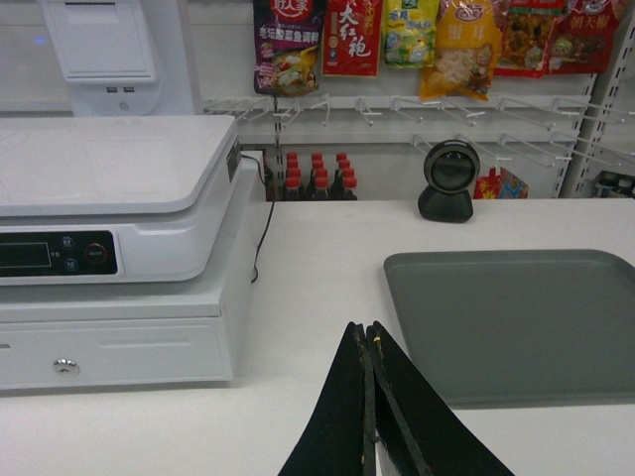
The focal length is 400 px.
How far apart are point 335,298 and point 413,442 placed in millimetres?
456

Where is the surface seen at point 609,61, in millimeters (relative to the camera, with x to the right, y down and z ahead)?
(775, -502, 1104)

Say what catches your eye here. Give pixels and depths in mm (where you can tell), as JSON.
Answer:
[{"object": "silver tray", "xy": [516, 321]}, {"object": "white register machine", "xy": [110, 249], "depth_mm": 309}]

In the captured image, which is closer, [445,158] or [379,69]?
[445,158]

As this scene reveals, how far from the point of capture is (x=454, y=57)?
3.360 feet

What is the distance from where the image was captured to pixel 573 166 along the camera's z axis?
1.246m

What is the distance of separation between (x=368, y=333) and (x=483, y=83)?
1124mm

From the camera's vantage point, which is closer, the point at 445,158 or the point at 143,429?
the point at 143,429

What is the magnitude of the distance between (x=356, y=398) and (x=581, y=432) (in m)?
0.387

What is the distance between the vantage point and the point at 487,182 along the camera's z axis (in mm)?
1192

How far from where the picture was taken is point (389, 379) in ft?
0.256

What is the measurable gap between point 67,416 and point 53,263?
0.506 feet

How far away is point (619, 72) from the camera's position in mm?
1105

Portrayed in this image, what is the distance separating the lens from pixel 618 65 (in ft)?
3.598

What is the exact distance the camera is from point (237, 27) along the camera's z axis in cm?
101.5

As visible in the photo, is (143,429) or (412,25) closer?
(143,429)

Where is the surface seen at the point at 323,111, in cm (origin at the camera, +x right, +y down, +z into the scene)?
(-0.8, -37.1, 111.7)

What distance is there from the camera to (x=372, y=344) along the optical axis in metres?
0.089
